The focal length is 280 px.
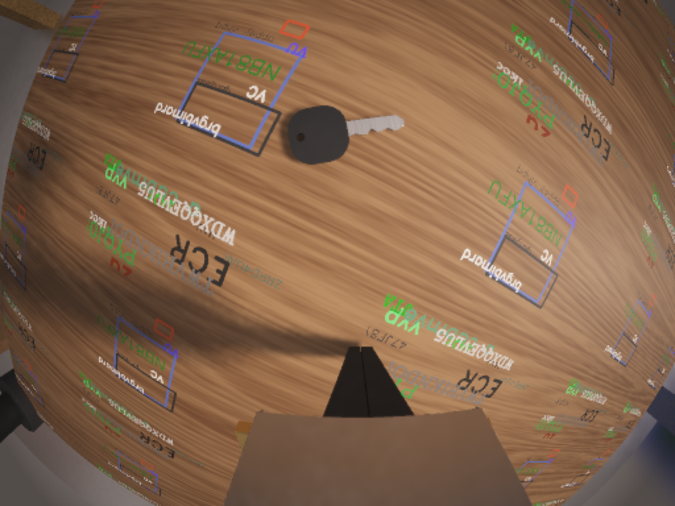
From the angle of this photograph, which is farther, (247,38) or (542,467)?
(542,467)

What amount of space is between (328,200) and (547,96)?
144 mm

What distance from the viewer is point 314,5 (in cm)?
10.5

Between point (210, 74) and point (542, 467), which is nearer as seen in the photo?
point (210, 74)

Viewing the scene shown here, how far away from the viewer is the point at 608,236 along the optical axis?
0.421 ft

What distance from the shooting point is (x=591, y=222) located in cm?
12.6

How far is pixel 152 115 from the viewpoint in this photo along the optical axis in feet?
0.377

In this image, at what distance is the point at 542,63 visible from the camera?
4.26 inches

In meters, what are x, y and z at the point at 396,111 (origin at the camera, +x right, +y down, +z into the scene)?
(0.027, -0.066, 0.117)

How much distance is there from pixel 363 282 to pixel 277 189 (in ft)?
0.195

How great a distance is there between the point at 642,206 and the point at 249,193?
0.282m

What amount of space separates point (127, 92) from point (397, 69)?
0.151 meters

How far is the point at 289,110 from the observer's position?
4.59 inches

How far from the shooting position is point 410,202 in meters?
0.125

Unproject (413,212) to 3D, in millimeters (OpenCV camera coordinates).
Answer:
(35, -19, 126)

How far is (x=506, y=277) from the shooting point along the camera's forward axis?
0.133 m
